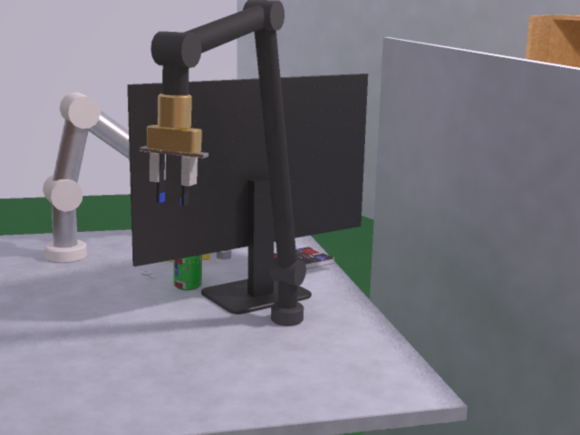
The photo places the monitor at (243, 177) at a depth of 1.81 metres.
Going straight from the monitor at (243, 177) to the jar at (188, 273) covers 0.28 metres.
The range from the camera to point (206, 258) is 2.15 metres.
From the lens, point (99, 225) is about 5.78 metres away.
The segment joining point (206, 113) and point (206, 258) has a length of 0.54 metres.
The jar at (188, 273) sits 1.91 metres from the camera.
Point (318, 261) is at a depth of 2.11 metres.
